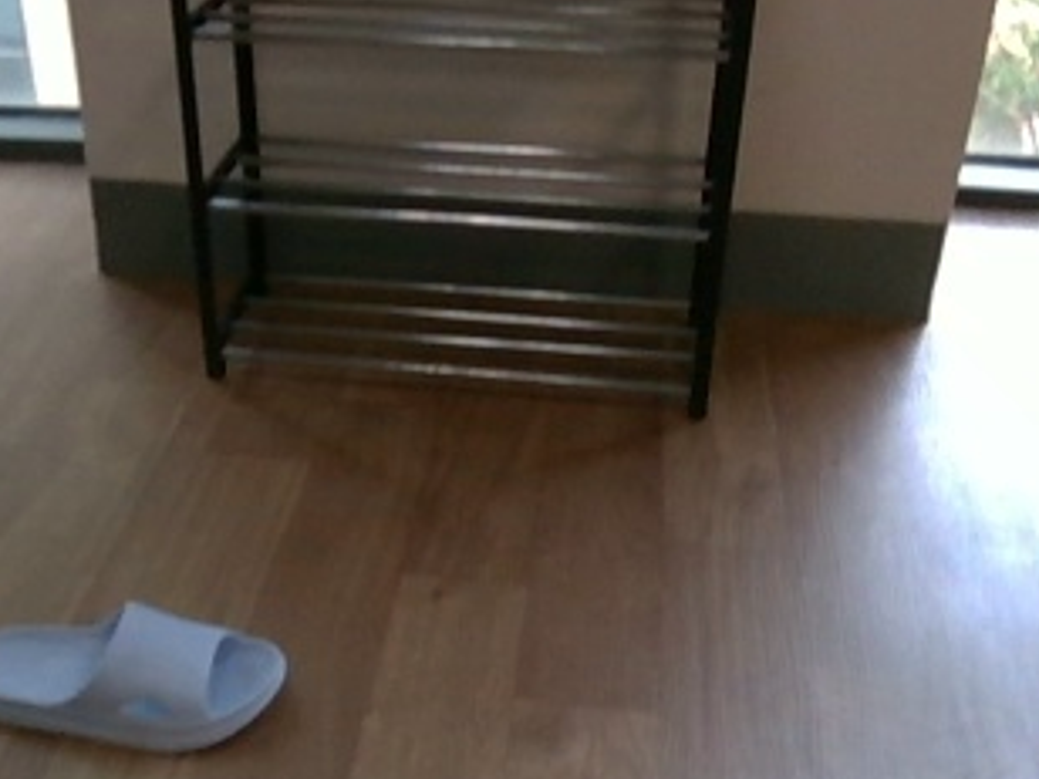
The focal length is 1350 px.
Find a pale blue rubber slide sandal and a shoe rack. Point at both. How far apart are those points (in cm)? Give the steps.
Pale blue rubber slide sandal: at (153, 679), depth ~ 87.4 cm
Shoe rack: at (565, 338), depth ~ 134.1 cm
Difference across the image ~ 41.7 cm
Depth difference = 134.1 - 87.4 = 46.7 cm
Total distance = sqrt(difference across the image**2 + depth difference**2) = sqrt(41.7**2 + 46.7**2) = 62.6 cm
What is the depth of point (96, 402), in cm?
120.3
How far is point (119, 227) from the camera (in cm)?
145.0
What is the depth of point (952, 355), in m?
1.288
